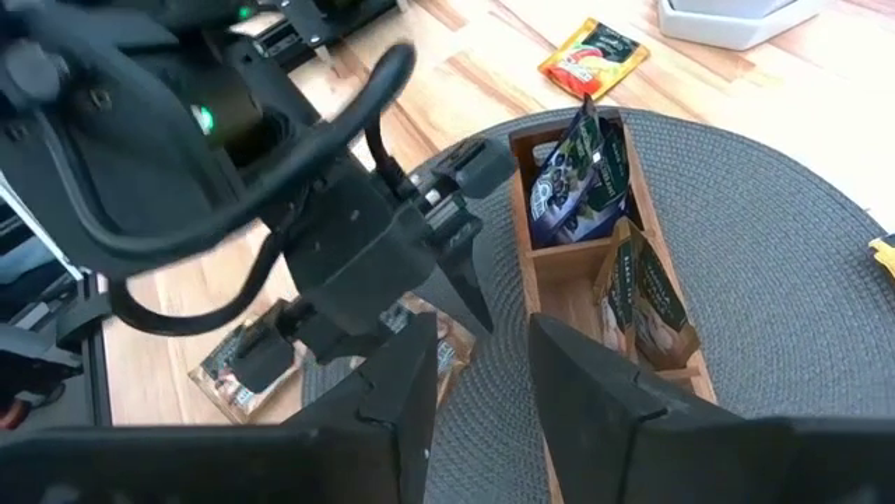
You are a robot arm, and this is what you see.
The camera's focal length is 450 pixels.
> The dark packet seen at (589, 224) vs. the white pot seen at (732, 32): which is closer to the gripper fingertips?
the dark packet
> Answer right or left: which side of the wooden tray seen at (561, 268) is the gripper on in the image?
left
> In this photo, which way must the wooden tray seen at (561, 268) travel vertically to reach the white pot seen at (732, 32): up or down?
up
